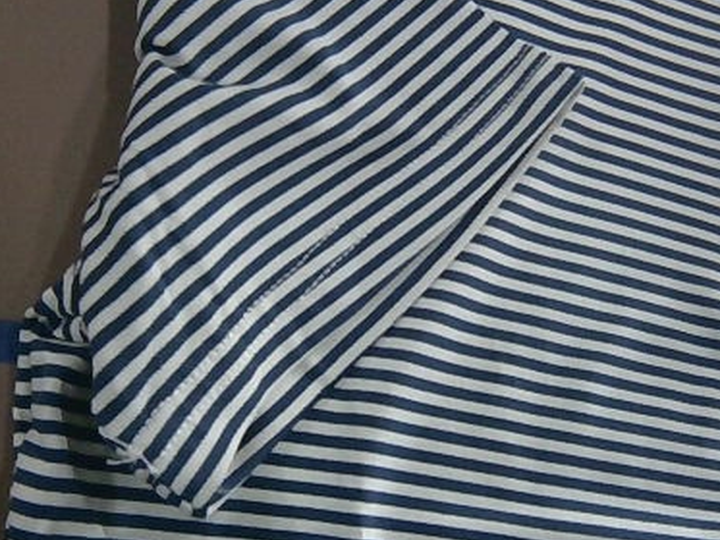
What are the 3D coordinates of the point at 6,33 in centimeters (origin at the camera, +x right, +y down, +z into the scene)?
(-8.7, -5.8, 22.8)

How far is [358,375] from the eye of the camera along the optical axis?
23.7cm

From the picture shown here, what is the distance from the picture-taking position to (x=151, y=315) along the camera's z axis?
0.21 m

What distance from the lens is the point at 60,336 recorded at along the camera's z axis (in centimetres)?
21.6

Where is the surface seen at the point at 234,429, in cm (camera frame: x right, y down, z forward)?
(-3.0, 3.8, 21.3)

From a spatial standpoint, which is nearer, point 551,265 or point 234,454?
point 234,454

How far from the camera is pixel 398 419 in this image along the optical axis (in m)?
0.24

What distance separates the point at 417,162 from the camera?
255 mm

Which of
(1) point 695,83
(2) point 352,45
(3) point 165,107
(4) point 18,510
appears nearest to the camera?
(4) point 18,510

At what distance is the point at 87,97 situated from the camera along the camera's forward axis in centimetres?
23.2

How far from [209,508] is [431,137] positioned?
119 mm

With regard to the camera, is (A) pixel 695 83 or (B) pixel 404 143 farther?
(A) pixel 695 83

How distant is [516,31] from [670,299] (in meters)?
0.10

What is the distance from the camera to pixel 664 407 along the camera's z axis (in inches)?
10.51

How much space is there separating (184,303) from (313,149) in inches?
2.23

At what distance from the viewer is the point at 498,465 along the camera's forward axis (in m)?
0.25

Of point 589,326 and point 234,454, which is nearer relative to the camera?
point 234,454

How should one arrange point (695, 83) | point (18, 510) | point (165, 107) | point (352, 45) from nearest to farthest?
point (18, 510) → point (165, 107) → point (352, 45) → point (695, 83)

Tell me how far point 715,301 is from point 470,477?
10.2 centimetres

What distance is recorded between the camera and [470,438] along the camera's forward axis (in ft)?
0.80

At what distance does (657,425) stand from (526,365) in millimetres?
47

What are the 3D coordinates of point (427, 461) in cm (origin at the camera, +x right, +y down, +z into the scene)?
(1.8, 5.2, 23.9)

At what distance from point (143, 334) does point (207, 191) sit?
0.130 ft
